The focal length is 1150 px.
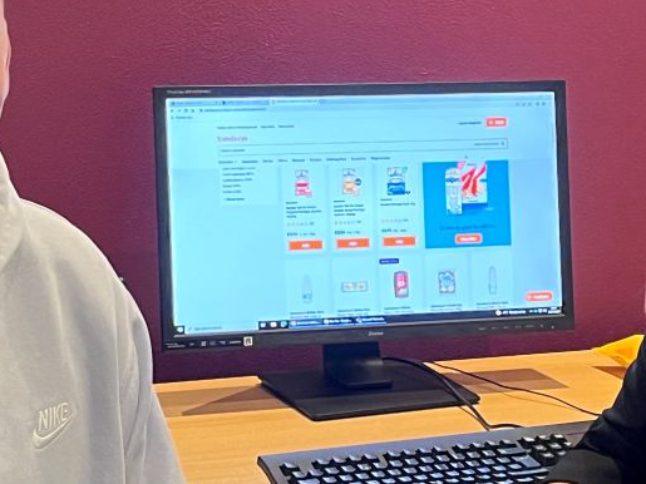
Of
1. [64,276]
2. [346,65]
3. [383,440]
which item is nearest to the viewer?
[64,276]

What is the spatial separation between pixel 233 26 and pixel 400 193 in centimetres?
42

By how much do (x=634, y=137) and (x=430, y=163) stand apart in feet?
1.74

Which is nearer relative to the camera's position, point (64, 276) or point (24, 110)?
point (64, 276)

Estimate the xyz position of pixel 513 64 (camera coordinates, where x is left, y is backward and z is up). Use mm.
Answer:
(-362, -2159, 337)

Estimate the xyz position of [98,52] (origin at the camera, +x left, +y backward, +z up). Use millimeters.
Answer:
(386, -1965, 327)

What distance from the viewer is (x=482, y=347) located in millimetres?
2222

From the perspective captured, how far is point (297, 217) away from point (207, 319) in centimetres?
22

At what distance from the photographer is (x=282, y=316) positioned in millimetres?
1922

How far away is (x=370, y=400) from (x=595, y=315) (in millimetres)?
603

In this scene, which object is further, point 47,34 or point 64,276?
point 47,34

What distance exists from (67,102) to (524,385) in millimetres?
945

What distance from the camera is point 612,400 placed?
198 centimetres

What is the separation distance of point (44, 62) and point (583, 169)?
1.04 m

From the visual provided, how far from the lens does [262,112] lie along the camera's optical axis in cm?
189

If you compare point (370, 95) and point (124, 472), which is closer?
point (124, 472)

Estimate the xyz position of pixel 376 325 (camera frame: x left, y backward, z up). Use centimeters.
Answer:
(-9, -195, -14)

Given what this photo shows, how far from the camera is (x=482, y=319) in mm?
1987

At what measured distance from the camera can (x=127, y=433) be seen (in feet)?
4.42

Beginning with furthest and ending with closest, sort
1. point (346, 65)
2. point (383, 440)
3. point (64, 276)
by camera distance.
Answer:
1. point (346, 65)
2. point (383, 440)
3. point (64, 276)

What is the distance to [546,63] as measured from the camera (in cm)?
217

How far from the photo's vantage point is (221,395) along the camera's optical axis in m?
1.99

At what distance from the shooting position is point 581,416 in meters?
1.88
